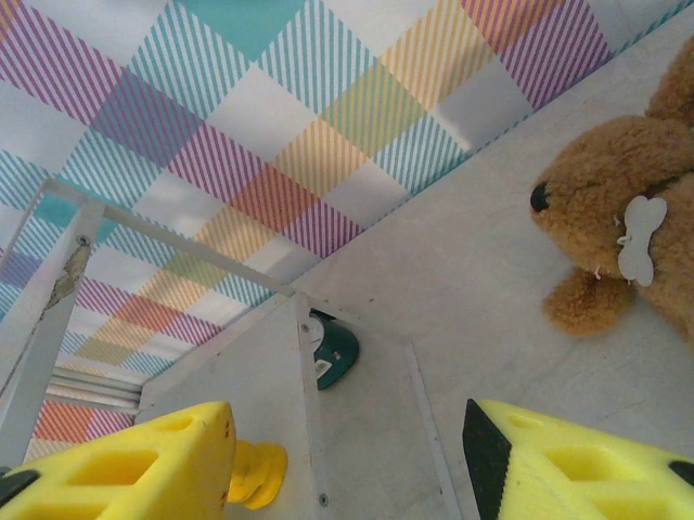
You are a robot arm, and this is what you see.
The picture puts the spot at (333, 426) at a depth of 0.496 meters.
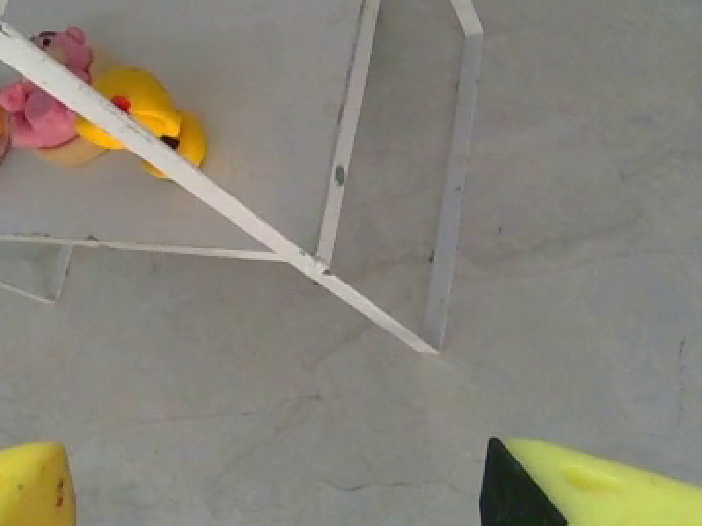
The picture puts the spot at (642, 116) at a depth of 0.430 meters.
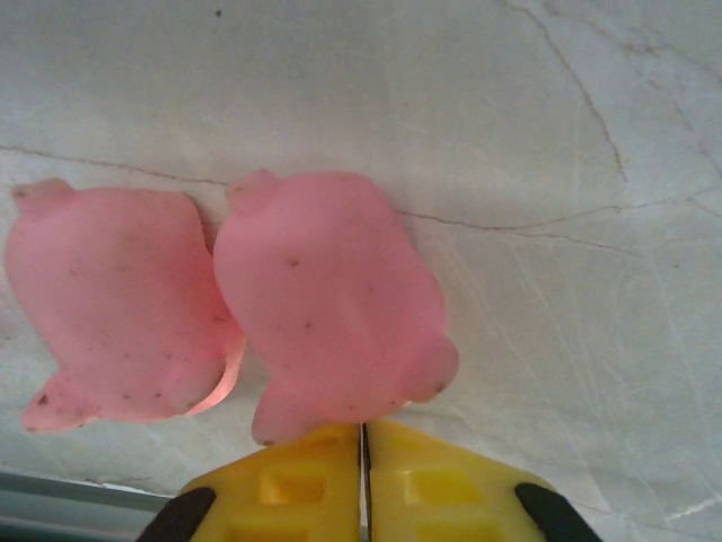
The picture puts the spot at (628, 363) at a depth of 0.089 meters.
